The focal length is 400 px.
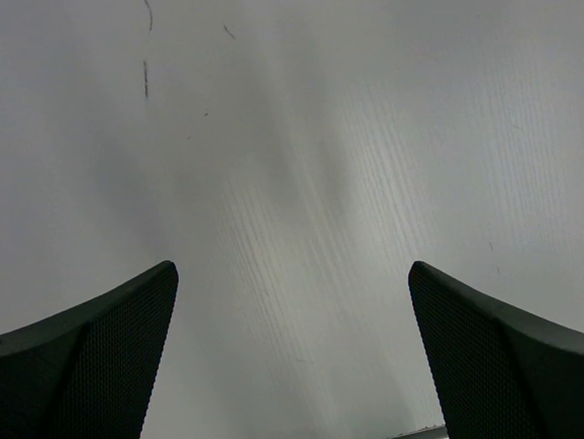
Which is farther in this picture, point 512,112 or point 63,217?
point 63,217

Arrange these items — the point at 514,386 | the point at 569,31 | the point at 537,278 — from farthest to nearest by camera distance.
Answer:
1. the point at 537,278
2. the point at 569,31
3. the point at 514,386

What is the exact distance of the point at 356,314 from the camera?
300 millimetres

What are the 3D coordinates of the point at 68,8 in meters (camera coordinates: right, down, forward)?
(-0.148, -0.140, 0.264)

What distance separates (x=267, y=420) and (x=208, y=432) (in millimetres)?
52

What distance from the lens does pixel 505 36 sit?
0.251 metres

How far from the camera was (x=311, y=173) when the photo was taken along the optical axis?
27.8 cm

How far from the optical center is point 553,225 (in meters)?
0.276

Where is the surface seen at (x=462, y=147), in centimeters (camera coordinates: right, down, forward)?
(11.7, -5.0, 26.8)

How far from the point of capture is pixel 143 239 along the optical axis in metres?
0.296

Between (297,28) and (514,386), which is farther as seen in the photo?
(297,28)

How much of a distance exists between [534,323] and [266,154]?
21.5cm

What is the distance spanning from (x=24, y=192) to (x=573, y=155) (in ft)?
1.292

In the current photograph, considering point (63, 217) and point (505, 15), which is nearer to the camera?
point (505, 15)

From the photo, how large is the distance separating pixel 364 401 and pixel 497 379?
255mm

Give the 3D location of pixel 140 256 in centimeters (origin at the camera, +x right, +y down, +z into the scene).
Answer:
(-11.4, 2.8, 29.9)

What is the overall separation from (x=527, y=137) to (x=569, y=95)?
0.037 metres

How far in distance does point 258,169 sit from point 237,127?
0.032m

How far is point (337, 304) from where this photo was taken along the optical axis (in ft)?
0.980

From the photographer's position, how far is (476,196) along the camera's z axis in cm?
27.5

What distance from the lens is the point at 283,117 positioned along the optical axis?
0.271 m

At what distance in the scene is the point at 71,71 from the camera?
0.272 m

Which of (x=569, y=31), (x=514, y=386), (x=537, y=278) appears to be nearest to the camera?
(x=514, y=386)
